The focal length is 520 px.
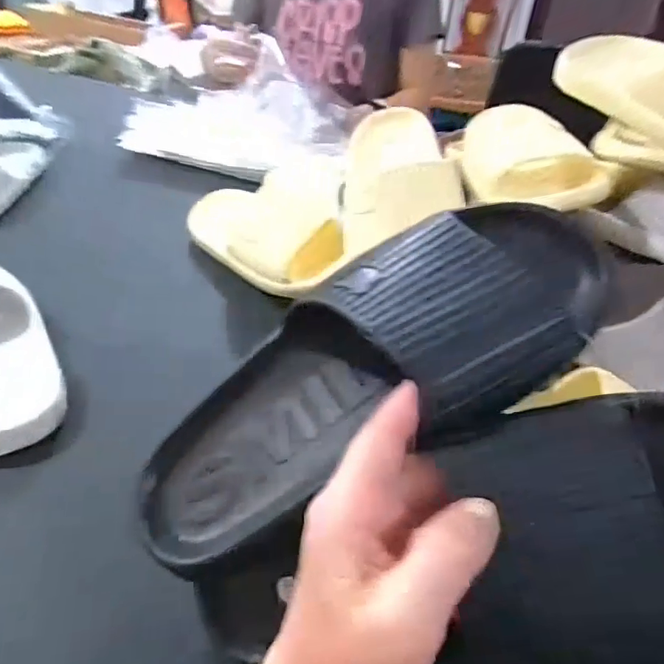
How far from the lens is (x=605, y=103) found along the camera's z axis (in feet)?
1.532

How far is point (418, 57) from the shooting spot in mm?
1143

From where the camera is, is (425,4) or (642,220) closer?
(642,220)

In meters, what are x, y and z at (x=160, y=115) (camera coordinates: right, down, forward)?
(-0.288, -0.364, 0.869)

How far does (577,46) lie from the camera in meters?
0.505

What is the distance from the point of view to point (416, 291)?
23.1 cm

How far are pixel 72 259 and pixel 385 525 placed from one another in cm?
63.3

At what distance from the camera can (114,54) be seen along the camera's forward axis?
155.8cm

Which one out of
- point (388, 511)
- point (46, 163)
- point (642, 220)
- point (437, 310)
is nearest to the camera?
point (388, 511)

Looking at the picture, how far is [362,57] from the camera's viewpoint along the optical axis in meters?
1.100

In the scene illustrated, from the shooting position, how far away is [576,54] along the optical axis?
0.502m

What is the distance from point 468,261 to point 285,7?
3.620ft

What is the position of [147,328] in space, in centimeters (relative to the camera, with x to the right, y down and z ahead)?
(-22.8, -0.4, 63.8)

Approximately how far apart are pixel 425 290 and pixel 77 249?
0.631 meters

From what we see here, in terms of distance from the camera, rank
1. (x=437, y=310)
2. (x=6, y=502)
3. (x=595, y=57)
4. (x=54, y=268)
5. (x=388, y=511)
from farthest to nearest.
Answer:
(x=54, y=268) → (x=595, y=57) → (x=6, y=502) → (x=437, y=310) → (x=388, y=511)

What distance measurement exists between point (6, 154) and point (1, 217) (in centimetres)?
12.5

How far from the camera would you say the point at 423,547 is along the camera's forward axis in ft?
0.577

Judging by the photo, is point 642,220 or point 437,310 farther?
point 642,220

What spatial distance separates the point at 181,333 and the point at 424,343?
1.621 ft

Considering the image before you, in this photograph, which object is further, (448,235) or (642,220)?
(642,220)

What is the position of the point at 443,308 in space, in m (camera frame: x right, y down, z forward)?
(0.048, -0.010, 0.222)

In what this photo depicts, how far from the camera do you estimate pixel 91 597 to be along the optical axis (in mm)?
425

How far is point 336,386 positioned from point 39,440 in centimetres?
26.2
